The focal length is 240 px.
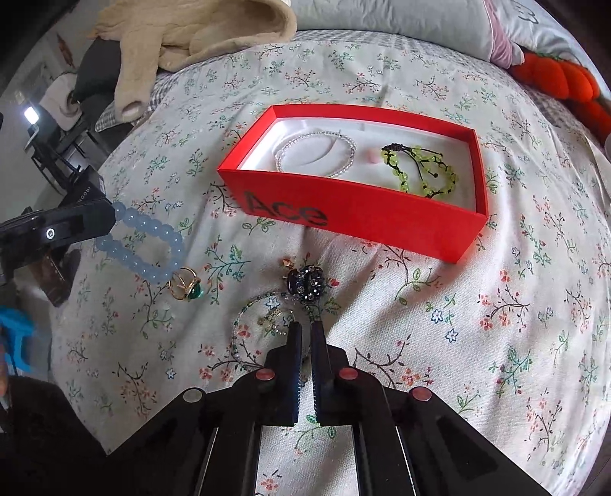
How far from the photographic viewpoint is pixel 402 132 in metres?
0.15

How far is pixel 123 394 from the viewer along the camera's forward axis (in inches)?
5.59

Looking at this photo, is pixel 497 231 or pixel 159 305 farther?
pixel 159 305

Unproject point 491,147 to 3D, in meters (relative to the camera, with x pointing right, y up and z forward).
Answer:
(0.216, 0.142, 0.183)

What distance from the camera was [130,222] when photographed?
110mm

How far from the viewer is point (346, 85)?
0.28 metres

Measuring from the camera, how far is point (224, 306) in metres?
0.17

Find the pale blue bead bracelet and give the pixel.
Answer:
(152, 244)

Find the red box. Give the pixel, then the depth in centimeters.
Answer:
(343,221), 15.6 centimeters

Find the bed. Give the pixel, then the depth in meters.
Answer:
[497,305], 0.130 meters

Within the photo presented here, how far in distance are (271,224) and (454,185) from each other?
0.472ft

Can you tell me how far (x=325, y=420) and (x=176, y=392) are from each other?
13.6 cm

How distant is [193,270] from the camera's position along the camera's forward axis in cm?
18.4

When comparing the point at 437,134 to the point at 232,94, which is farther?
the point at 232,94

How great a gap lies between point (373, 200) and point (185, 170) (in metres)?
0.23

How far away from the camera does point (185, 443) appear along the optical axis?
47mm

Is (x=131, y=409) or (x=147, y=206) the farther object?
(x=147, y=206)

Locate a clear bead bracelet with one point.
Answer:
(315, 152)

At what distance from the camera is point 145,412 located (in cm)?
13.7

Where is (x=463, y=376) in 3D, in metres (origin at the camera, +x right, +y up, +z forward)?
(0.103, -0.071, 0.118)

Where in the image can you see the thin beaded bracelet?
(244, 324)
